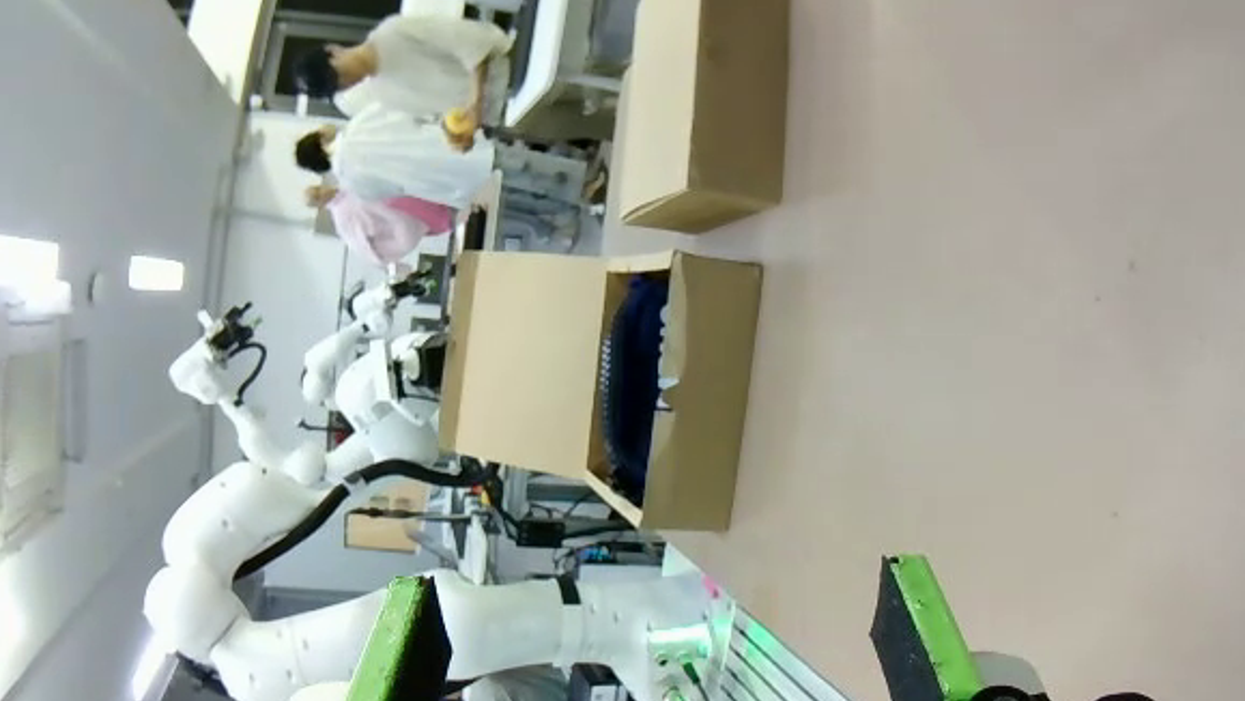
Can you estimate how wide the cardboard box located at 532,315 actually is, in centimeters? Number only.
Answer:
23.2
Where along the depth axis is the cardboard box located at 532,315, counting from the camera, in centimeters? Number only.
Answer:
91.2
